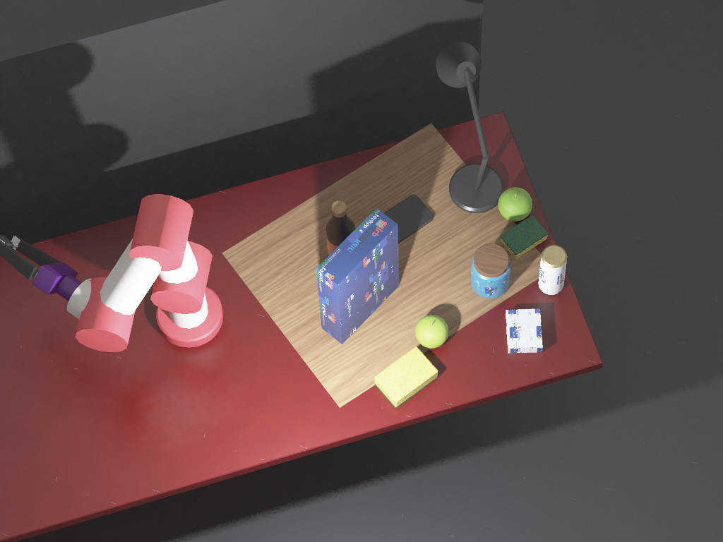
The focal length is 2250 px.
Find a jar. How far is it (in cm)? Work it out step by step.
Pixel: (491, 271)
Edge pixels: (472, 270), (509, 271)
Size in pixels = √((509 − 472)² + (271 − 270)²) = 37 px
Physical size ≈ 7.7 cm
Distance = focal length × physical size / size in pixels = 2250 × 7.7 / 37 = 468.2 cm
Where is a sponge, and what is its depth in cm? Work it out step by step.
Pixel: (524, 236)
Edge pixels: (506, 248), (541, 225)
Size in pixels = √((541 − 506)² + (248 − 225)²) = 42 px
Physical size ≈ 8.9 cm
Distance = focal length × physical size / size in pixels = 2250 × 8.9 / 42 = 476.8 cm
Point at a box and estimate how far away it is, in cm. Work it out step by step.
Pixel: (524, 331)
Edge pixels: (522, 309), (525, 352)
Size in pixels = √((525 − 522)² + (352 − 309)²) = 43 px
Physical size ≈ 9.3 cm
Distance = focal length × physical size / size in pixels = 2250 × 9.3 / 43 = 486.6 cm
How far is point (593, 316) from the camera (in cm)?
537.3
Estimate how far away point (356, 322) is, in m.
4.67
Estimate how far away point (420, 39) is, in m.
4.92
